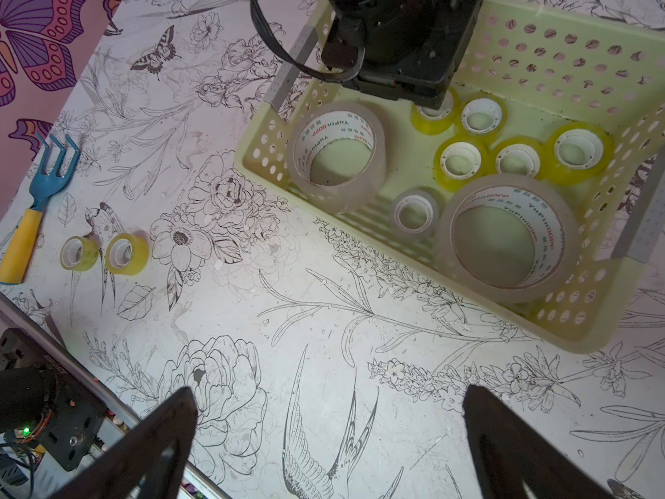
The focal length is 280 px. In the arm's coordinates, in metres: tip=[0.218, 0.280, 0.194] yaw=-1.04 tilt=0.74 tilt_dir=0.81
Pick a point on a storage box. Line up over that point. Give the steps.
Storage box: pixel (586, 337)
Where the gripper would land: (379, 351)
Gap right in the picture ≈ 0.129 m
Gap up in the picture ≈ 0.018 m
Picture right, in the arm's axes = (cos(yaw), sin(yaw)) = (cos(-1.04), sin(-1.04)) = (0.506, -0.862)
Picture up, in the arm's axes = (-sin(yaw), cos(yaw)) = (0.862, 0.506)
Move = gap right * picture right + gap up * picture up = 0.129 * (0.506, -0.862) + 0.018 * (0.862, 0.506) = (0.081, -0.102) m
New position = tip + move = (0.218, 0.280) + (0.081, -0.102) = (0.299, 0.178) m
Length of the move = sqrt(0.081^2 + (-0.102)^2) = 0.130 m
Lined up before the move (within 0.02 m)? 0.130 >= 0.02, so no
